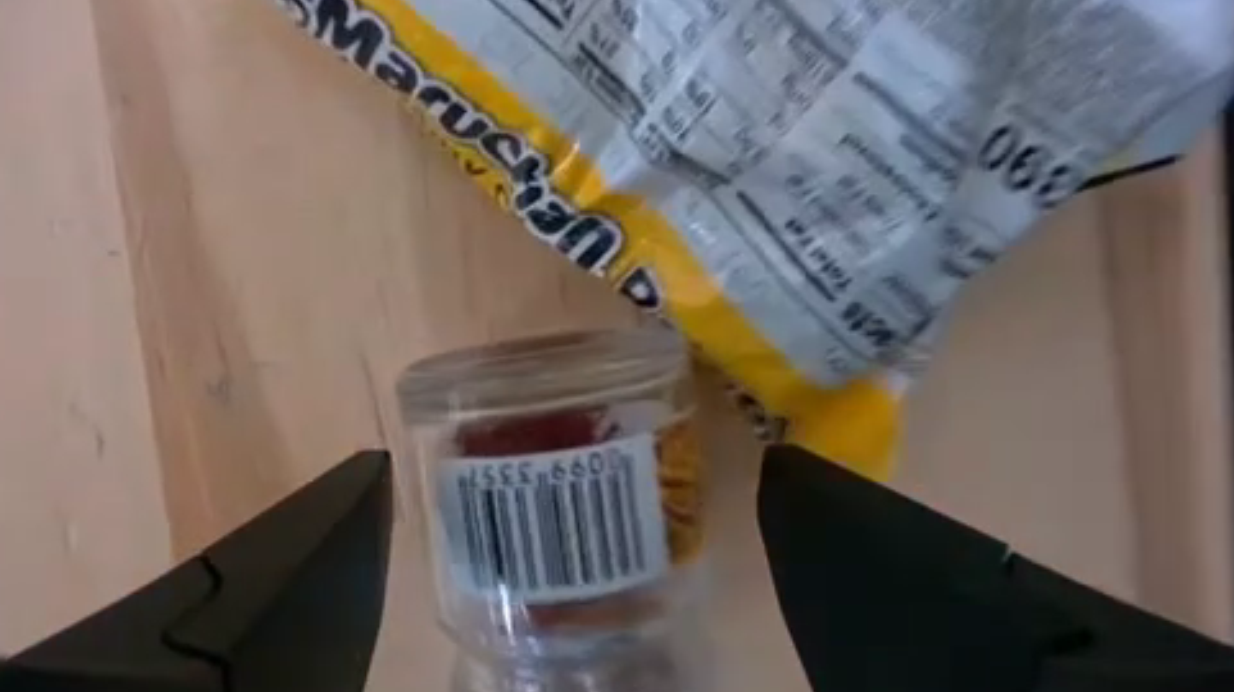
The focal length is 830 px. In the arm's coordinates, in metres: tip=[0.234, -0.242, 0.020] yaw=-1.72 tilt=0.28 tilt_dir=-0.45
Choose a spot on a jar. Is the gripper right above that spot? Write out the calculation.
Jar: at (552, 460)
Going straight down, the gripper lands at: (581, 481)
Offset right in the picture ≈ -0.006 m
Offset up in the picture ≈ 0.005 m
Picture right, in the arm's axes = (cos(yaw), sin(yaw)) = (cos(-1.72), sin(-1.72)) = (-0.149, -0.989)
Picture up, in the arm's axes = (-sin(yaw), cos(yaw)) = (0.989, -0.149)
Move = offset right × picture right + offset up × picture up = -0.006 × (-0.149, -0.989) + 0.005 × (0.989, -0.149) = (0.006, 0.005) m
Target = tip + move = (0.234, -0.242) + (0.006, 0.005) = (0.240, -0.237) m
Distance to move = √(0.006² + 0.005²) = 0.008 m
Lined up (within 0.02 m)? 0.008 < 0.02, so yes
